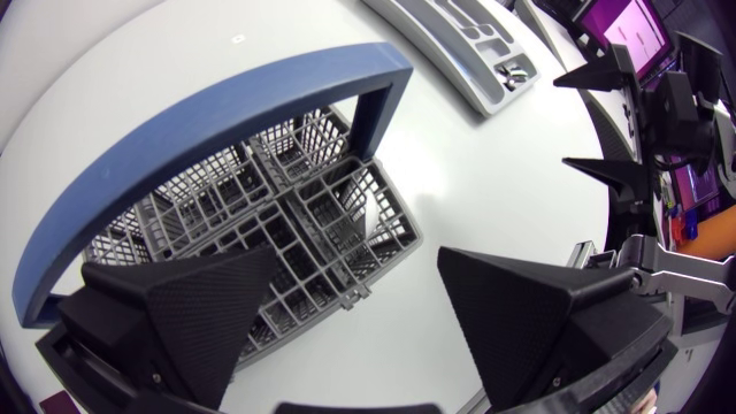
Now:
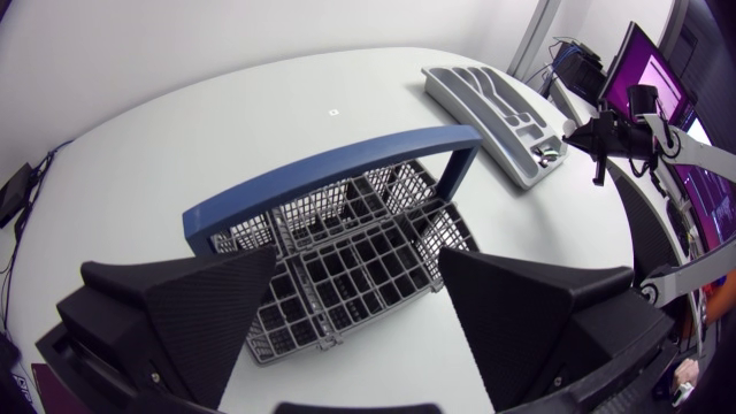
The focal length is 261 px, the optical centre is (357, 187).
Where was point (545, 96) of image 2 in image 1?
[510, 8]
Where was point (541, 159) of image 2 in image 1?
[506, 79]
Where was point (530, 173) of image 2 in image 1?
[494, 96]
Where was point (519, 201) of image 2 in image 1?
[479, 133]
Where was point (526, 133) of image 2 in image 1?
[488, 49]
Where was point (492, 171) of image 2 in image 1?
[446, 96]
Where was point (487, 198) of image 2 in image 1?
[438, 128]
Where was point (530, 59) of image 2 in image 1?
out of view
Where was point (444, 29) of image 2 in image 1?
out of view
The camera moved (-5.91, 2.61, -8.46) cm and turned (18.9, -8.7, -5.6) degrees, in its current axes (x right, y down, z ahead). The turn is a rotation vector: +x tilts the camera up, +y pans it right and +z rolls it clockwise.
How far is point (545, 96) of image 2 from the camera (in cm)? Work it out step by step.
Same point in image 1: (510, 8)
Lens distortion: too large to triangulate
Depth by eye ≈ 117.6 cm
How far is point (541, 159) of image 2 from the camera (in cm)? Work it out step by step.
Same point in image 1: (506, 79)
Lens distortion: too large to triangulate
Depth by eye ≈ 49.3 cm
